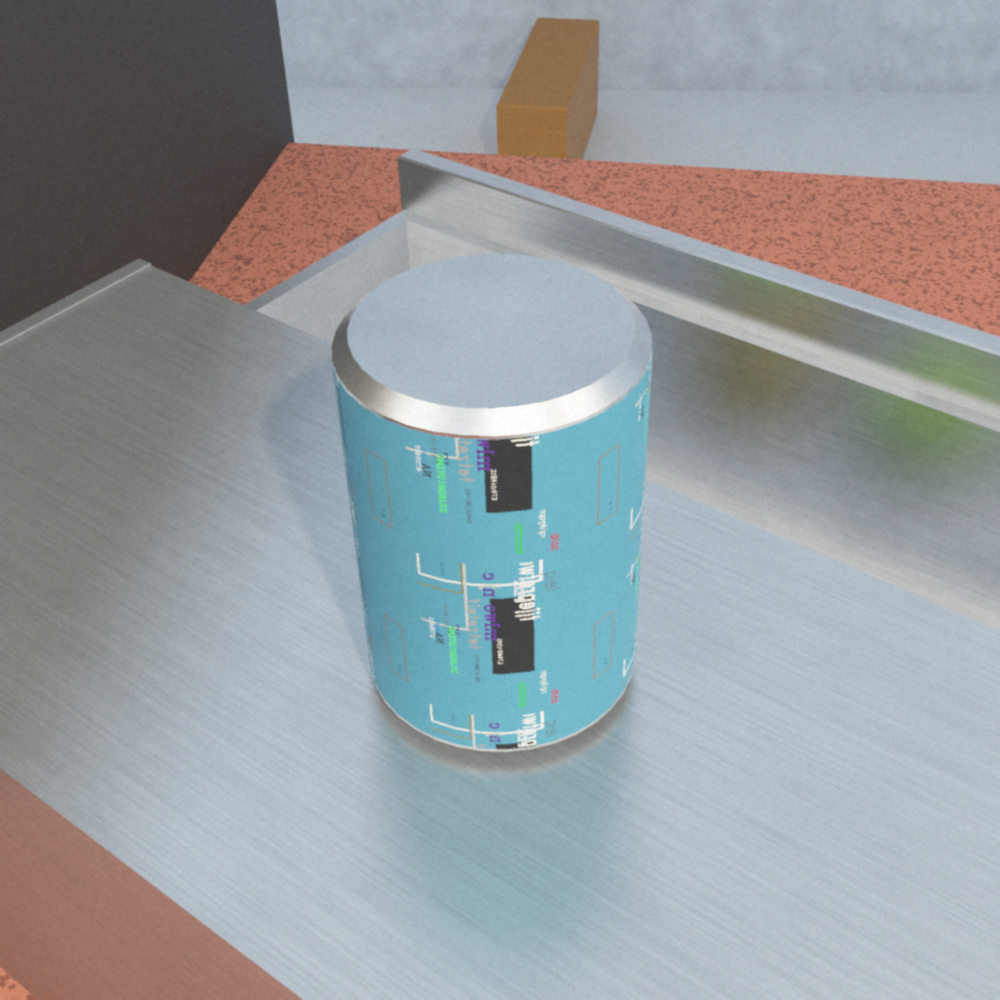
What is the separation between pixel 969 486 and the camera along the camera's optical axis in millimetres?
535

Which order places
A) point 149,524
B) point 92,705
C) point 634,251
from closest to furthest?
point 92,705, point 149,524, point 634,251

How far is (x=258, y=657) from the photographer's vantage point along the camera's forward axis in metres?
0.379

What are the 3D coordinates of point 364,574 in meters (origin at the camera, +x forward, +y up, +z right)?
(0.334, -0.019, -0.034)

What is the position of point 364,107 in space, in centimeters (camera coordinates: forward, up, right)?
(304.4, 89.5, -30.9)

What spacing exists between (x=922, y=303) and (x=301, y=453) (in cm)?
51.0

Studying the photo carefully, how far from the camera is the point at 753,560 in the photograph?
405 mm

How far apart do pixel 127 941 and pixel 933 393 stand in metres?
0.361

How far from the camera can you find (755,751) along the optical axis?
0.348m

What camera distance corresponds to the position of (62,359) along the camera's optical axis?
50.1 cm

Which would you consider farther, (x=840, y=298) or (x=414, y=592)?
(x=840, y=298)

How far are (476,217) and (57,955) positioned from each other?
1.231 feet

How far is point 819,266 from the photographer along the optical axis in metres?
0.865

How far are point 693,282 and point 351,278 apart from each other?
16.8 centimetres

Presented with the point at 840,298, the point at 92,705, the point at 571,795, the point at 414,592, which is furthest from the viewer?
the point at 840,298

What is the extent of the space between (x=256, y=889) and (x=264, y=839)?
1.4 cm

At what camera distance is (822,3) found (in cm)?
292.3

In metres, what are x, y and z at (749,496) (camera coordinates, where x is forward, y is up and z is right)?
(0.612, 0.002, 0.114)

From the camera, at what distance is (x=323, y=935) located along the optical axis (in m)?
0.310

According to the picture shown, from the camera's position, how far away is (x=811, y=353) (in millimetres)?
558

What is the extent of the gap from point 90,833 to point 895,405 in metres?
0.352

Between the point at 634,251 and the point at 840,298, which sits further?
the point at 634,251
